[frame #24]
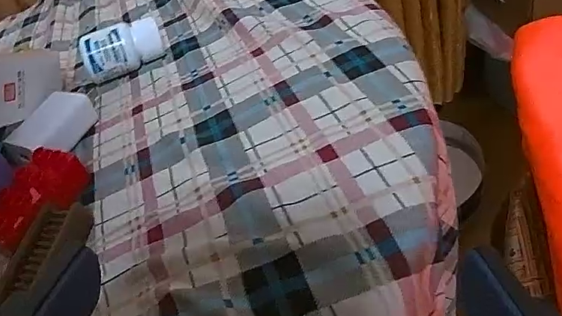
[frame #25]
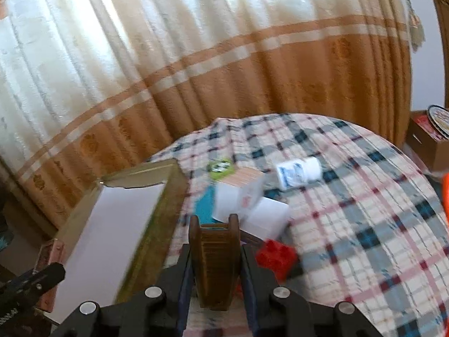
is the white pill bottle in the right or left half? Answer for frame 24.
left
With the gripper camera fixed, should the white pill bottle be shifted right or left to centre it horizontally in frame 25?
left
